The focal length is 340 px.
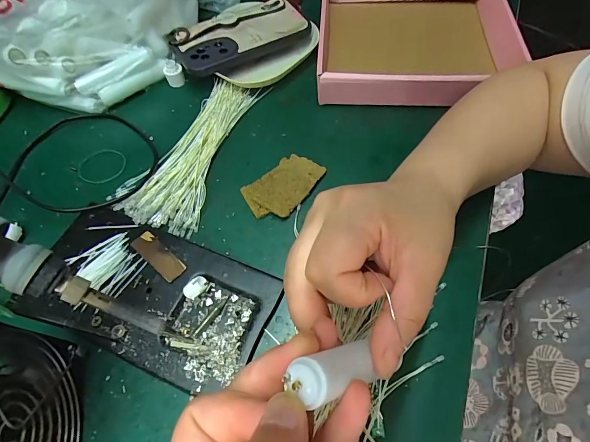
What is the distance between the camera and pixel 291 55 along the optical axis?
42.6 centimetres

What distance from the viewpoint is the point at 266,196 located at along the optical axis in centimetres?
31.8

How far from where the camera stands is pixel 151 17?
40.3cm

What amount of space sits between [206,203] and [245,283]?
0.317 feet

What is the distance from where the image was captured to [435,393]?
0.239m

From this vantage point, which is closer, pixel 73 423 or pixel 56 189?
pixel 73 423

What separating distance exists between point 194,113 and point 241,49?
91 millimetres

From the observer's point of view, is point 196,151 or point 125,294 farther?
point 196,151

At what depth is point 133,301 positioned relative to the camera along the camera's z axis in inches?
10.74

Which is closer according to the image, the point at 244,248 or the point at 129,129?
the point at 244,248

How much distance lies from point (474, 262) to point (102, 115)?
0.418m

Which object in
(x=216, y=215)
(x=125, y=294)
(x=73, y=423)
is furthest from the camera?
(x=216, y=215)

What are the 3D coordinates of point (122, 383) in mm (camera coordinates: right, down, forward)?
(-128, 121, 256)

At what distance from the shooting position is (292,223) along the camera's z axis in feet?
1.020

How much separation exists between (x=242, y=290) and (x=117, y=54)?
0.998 ft

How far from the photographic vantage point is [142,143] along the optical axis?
370mm

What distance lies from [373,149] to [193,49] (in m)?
0.237

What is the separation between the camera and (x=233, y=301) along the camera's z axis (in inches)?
10.79

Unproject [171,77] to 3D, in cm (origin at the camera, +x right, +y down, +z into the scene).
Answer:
(-14.5, -17.0, 40.5)

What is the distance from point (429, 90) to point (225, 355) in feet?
1.042

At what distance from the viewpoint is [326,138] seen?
36.2cm

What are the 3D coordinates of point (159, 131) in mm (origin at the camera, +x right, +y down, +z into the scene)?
(-150, -99, 380)

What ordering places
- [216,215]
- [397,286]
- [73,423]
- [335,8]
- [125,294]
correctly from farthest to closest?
[335,8]
[216,215]
[125,294]
[73,423]
[397,286]
